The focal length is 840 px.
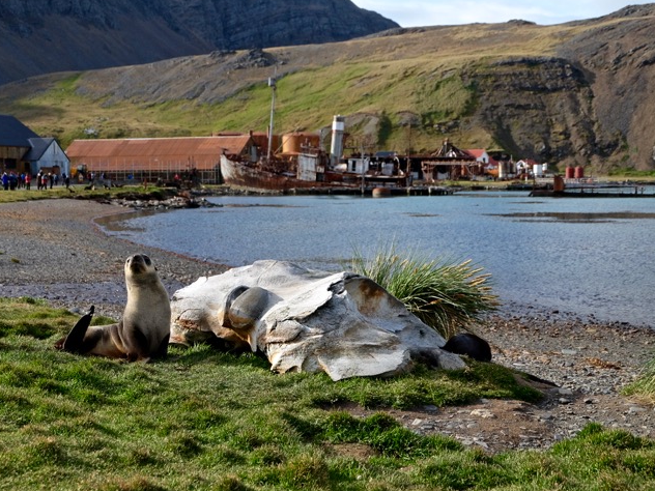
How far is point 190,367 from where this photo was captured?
12.1 meters

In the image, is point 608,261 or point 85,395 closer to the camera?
point 85,395

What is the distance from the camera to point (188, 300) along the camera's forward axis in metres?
14.0

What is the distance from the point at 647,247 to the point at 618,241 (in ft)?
12.2

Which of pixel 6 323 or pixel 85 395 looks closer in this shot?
pixel 85 395

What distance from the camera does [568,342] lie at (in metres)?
19.8

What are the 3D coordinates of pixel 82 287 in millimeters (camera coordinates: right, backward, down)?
(-6676, -22976, 1144)

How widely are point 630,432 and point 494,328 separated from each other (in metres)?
11.7

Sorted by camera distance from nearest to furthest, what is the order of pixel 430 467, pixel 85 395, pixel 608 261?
pixel 430 467
pixel 85 395
pixel 608 261

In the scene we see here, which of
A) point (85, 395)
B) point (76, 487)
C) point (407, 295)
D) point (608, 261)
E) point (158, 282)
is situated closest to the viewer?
point (76, 487)

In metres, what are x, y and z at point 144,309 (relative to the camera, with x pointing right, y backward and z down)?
(-2.69, -12.43, 0.94)

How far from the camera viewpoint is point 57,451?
7.30 meters

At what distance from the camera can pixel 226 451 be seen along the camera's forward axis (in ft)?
26.3

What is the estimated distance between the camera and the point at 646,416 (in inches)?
403

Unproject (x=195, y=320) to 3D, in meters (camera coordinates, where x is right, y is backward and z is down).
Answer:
(-2.13, -13.63, 1.21)

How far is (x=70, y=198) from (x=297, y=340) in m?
65.4

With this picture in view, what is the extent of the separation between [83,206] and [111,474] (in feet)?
205

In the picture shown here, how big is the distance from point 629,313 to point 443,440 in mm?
18147

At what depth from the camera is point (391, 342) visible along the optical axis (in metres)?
11.8

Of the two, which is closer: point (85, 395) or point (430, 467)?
point (430, 467)

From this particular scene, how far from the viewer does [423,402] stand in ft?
34.2

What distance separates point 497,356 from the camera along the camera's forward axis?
16.3 m

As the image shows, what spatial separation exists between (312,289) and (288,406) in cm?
296
